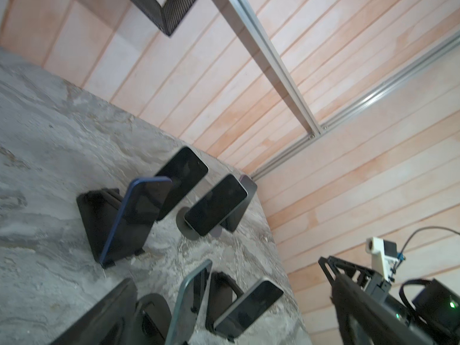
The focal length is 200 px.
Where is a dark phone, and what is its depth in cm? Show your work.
Location: (226, 195)
Edge pixels: (192, 227), (240, 183)
Apparent size = sqrt((240 - 192)^2 + (227 - 183)^2) = 65 px
Actual size ≈ 14.5 cm
Distance = focal length * actual size / apparent size = 200 * 14.5 / 65 = 44.6 cm
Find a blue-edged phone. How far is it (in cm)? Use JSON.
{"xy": [148, 190], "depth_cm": 28.8}
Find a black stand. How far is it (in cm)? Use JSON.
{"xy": [223, 283], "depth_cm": 48.9}
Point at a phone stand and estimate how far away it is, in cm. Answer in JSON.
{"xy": [98, 203], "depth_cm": 35.6}
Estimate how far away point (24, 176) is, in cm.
29.8
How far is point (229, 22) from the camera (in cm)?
48.3
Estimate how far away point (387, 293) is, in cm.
35.7
